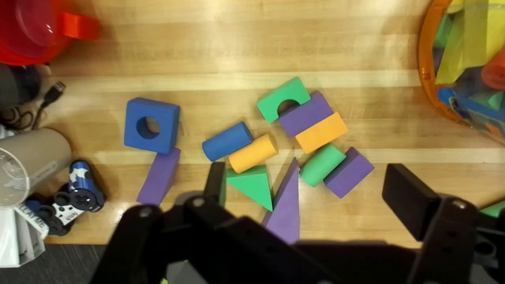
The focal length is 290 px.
Camera's view: is leftward or rightward the way to push the purple wedge so it ends up touching the blue holed block @ column 151, row 124? leftward
To give the purple wedge more sideways clearance from the blue holed block @ column 151, row 124, which way should the purple wedge be slid in the image, left or right? right
